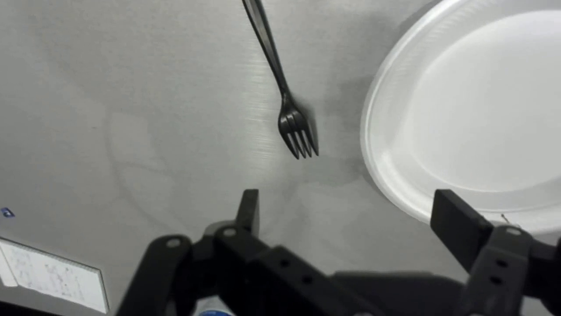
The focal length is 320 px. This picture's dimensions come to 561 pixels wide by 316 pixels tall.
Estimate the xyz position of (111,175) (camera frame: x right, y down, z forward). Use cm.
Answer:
(-21.4, 2.1, 40.3)

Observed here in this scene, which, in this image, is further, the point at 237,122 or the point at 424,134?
the point at 237,122

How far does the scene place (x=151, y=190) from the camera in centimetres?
40.2

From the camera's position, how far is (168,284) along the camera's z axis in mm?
90

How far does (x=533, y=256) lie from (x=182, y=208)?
0.367m

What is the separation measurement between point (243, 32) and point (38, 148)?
32.2 cm

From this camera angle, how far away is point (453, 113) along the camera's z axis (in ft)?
0.864

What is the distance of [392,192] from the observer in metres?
0.296

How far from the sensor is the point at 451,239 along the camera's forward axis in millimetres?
141

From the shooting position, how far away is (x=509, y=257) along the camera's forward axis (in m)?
0.094

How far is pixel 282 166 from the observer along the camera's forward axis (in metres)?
0.337

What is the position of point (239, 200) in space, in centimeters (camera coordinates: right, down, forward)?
(-5.1, 4.9, 37.8)

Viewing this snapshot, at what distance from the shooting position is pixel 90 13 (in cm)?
29.2

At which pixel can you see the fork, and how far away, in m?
[292,121], 0.293 m

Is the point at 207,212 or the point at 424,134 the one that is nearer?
the point at 424,134

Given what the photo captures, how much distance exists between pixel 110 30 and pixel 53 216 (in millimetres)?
332

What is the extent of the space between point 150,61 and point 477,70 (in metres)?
0.279

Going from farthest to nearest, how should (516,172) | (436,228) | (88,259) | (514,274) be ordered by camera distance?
(88,259) → (516,172) → (436,228) → (514,274)
